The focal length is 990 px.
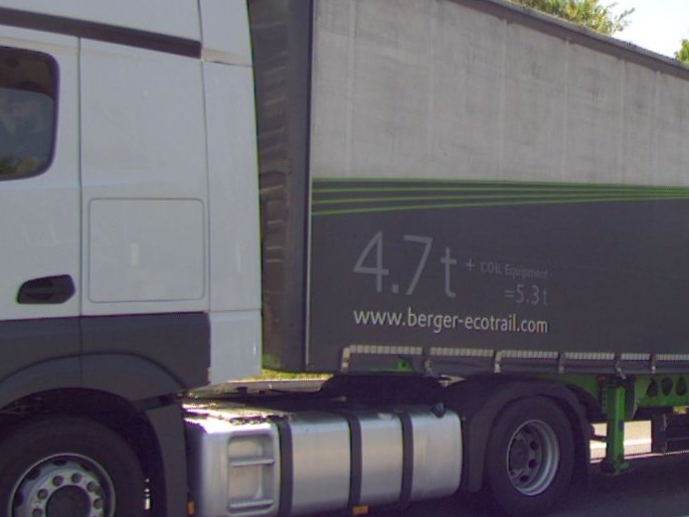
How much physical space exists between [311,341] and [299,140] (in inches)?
52.5

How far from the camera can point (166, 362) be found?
6.07m

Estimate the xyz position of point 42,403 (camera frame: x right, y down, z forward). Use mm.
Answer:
(-1656, 780, 5688)

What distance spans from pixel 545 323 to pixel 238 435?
9.03 feet

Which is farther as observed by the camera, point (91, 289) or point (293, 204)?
point (293, 204)

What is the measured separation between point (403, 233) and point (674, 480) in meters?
4.42

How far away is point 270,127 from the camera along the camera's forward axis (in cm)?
655

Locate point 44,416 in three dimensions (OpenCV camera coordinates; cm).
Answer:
(-185, 96, 641)

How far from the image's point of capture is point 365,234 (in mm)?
6814

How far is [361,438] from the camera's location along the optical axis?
680 centimetres

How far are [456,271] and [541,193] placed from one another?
43.2 inches

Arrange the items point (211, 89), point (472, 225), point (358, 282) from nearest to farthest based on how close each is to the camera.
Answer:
point (211, 89) < point (358, 282) < point (472, 225)

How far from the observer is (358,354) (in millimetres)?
6719

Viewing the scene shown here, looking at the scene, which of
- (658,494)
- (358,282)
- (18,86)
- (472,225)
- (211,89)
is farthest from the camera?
(658,494)

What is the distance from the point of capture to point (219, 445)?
628 centimetres

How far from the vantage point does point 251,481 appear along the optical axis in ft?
20.6

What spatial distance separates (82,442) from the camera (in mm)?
5812

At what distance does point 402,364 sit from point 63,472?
2368 mm

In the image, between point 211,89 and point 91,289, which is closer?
point 91,289

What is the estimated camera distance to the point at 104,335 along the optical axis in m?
5.85

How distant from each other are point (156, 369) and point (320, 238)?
1410 mm

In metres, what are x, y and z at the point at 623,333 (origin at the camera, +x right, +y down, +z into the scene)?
(2.41, 0.61, 8.26)
